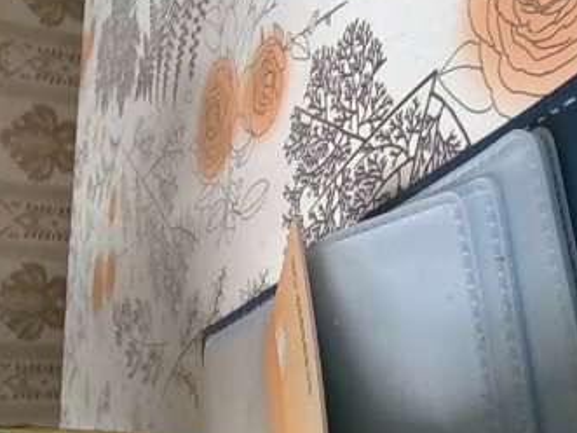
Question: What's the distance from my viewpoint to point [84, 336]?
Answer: 446 millimetres

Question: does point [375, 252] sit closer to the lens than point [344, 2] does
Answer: Yep

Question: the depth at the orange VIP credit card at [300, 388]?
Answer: 114 millimetres

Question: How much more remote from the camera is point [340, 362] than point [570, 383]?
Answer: 43 millimetres

